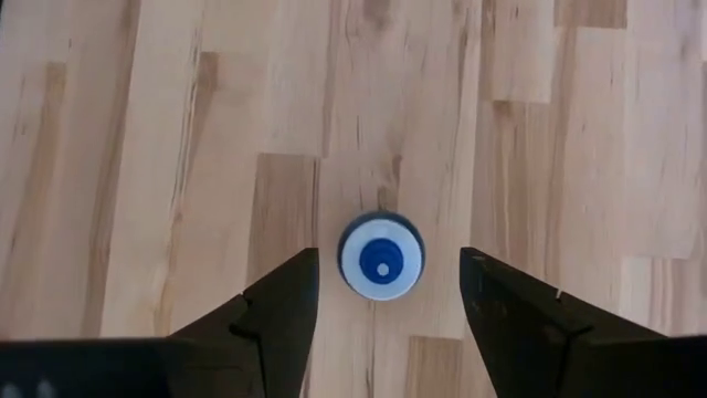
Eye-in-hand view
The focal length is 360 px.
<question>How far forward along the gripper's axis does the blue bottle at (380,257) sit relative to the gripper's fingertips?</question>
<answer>Approximately 0.006 m</answer>
